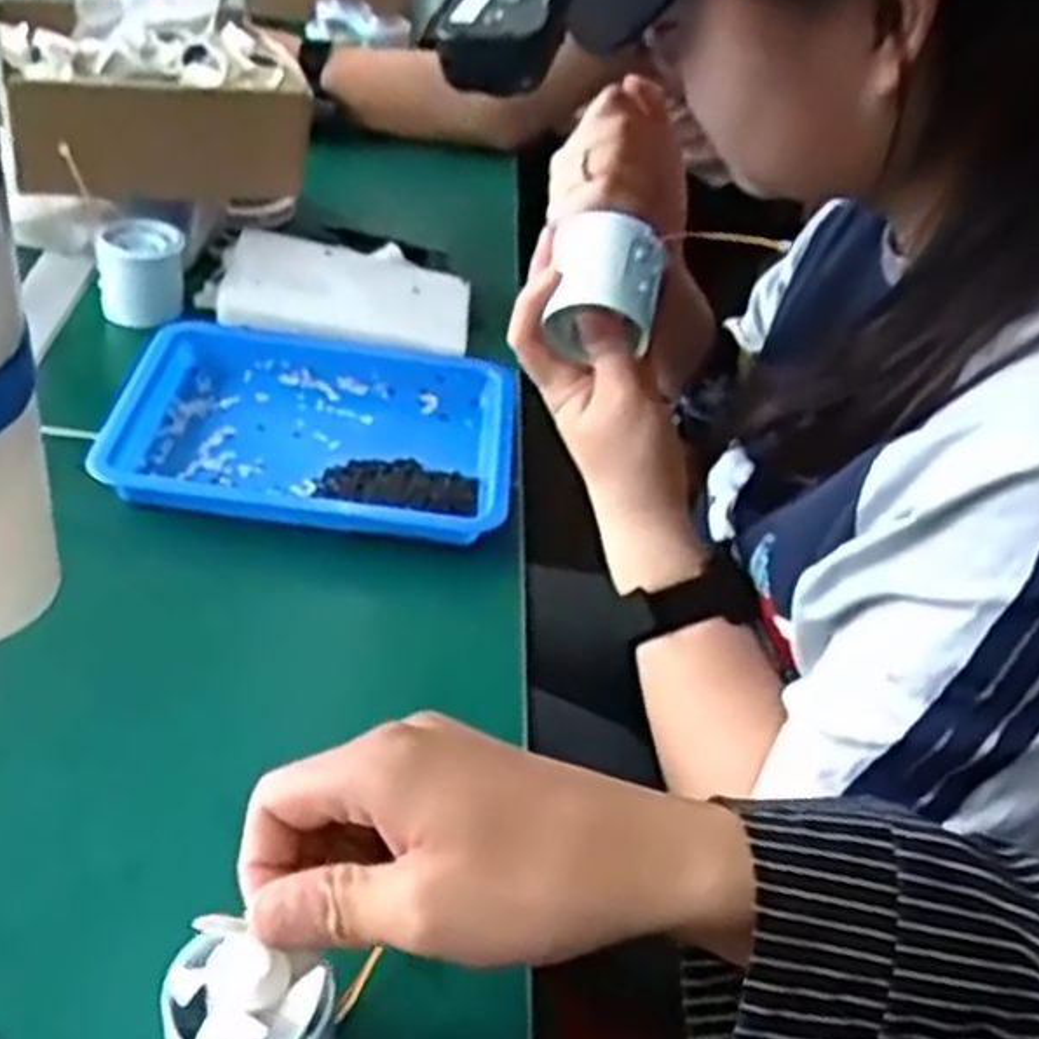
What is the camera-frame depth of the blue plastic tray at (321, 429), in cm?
66.9
